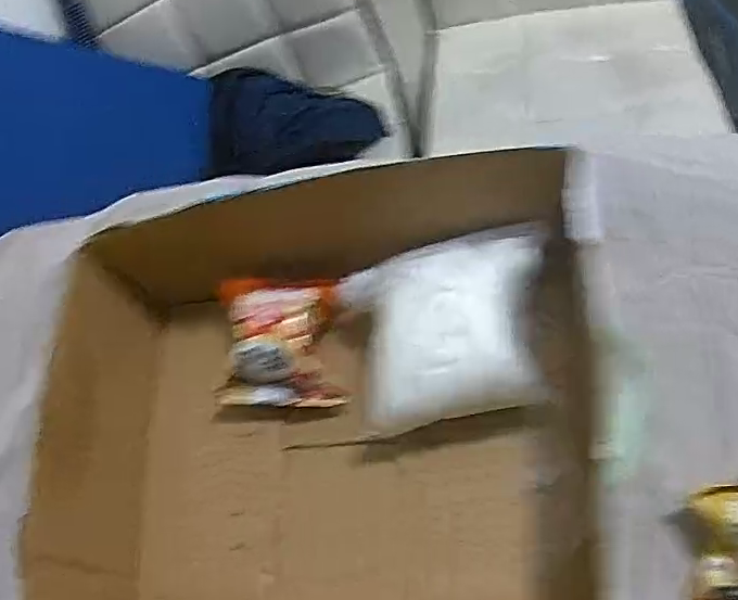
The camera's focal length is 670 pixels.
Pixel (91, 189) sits 77 cm from the camera.
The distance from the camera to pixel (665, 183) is 41 cm.
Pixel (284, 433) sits 43 cm from the camera.
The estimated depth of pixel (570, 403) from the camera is 37 cm.
